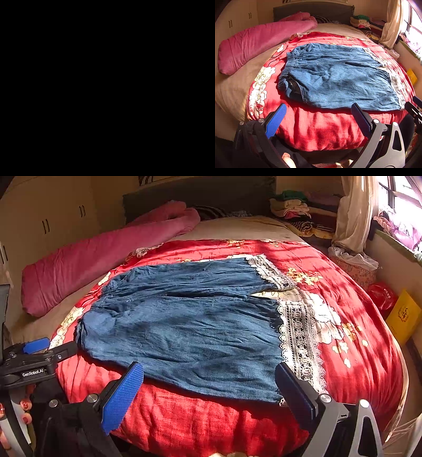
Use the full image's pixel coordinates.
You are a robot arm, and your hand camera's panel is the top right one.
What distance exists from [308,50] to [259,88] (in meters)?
0.267

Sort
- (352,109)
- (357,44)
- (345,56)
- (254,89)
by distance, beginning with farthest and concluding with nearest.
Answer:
(357,44), (345,56), (254,89), (352,109)

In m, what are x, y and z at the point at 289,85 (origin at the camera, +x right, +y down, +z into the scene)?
(-0.081, 0.008, 0.210)

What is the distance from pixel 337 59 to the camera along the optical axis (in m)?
0.314

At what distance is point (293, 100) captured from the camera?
0.200 m

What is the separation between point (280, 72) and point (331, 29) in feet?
3.160

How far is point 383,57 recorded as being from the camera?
41.2 cm

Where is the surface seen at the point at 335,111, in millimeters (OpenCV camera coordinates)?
(45, 73, 189)

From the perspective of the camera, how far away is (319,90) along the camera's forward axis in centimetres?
21.2

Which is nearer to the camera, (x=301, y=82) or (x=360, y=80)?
(x=301, y=82)

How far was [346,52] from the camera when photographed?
1.213 feet

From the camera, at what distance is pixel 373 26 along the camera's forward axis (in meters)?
1.122

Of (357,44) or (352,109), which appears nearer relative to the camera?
(352,109)

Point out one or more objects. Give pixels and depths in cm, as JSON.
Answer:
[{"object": "red floral quilt", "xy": [318, 127], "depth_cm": 16.7}]

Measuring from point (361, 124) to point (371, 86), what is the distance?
20.3 centimetres

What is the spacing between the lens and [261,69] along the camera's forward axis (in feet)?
0.938

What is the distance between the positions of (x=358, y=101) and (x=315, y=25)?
1.069 metres

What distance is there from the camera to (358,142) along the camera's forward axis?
155 millimetres
